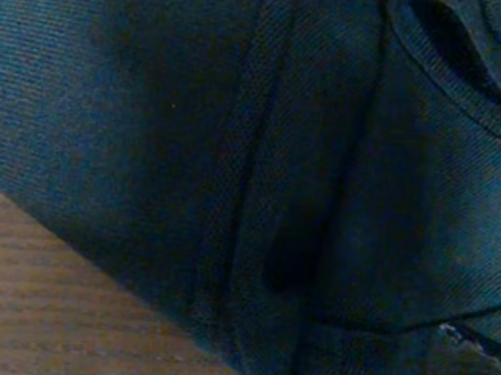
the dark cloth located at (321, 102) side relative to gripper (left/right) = Right.
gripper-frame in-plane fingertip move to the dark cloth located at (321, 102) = Right by 3 cm, up by 4 cm.
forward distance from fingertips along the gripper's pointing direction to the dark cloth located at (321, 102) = 3 cm.
